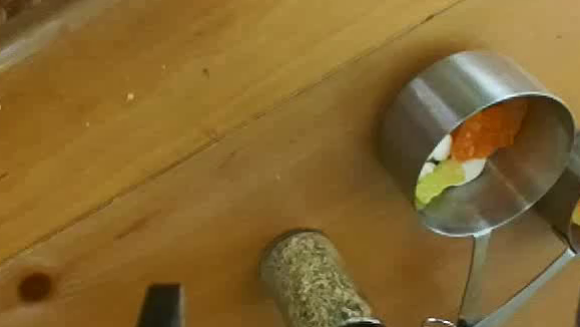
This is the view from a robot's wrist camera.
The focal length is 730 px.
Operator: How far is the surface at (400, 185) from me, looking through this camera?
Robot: That's 36.5 centimetres.
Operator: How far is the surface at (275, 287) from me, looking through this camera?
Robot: That's 37.5 centimetres.
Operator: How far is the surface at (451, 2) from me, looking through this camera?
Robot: That's 35.5 centimetres.
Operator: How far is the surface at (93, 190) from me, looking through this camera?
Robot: That's 34.2 centimetres.
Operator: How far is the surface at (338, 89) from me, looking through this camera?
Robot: That's 35.9 centimetres.
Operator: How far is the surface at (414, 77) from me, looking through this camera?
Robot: That's 36.8 centimetres.
